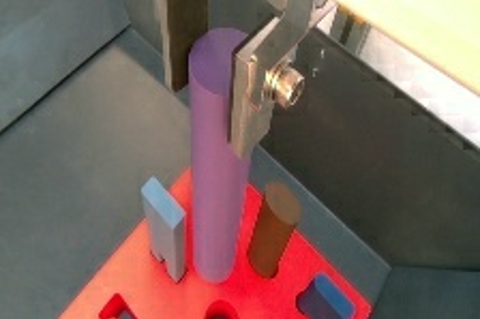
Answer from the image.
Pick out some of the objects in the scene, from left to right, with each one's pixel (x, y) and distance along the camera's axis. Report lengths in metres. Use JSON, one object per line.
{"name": "light blue block", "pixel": [163, 215], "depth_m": 0.274}
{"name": "brown cylinder", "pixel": [279, 215], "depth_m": 0.277}

